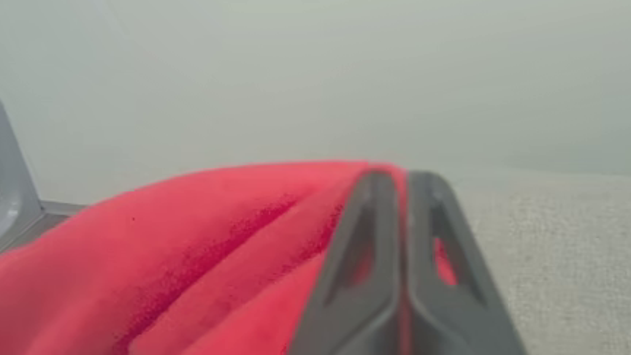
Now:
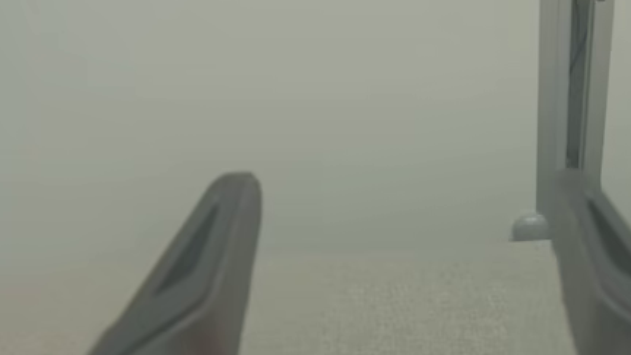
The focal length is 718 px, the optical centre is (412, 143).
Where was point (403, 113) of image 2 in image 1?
out of view
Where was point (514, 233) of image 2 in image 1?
out of view
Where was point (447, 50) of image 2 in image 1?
out of view
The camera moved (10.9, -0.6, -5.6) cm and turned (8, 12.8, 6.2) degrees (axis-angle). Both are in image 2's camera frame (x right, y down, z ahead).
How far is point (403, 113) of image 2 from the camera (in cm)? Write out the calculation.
Same point in image 1: out of view, so can't triangulate
Depth ≈ 74.4 cm
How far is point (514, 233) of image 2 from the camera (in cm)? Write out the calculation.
Same point in image 1: out of view, so can't triangulate
Depth ≈ 79.5 cm
